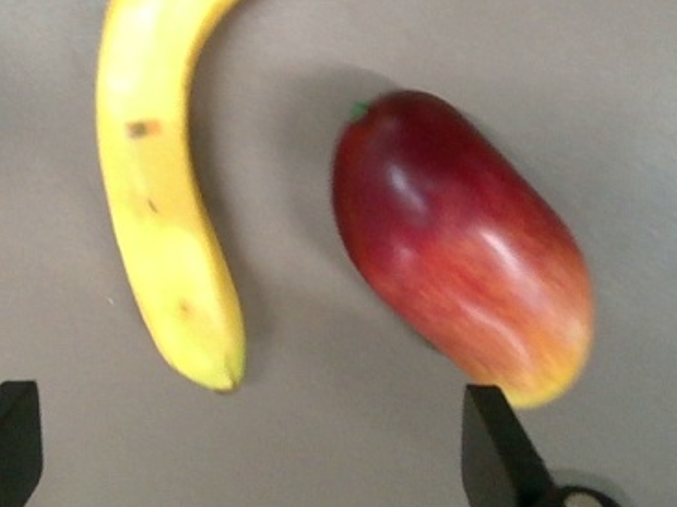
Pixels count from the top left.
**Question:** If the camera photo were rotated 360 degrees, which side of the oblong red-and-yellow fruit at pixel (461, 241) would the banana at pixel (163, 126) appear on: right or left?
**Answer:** Left

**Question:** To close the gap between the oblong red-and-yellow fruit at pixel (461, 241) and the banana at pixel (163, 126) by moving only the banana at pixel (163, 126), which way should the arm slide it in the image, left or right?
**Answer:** Right

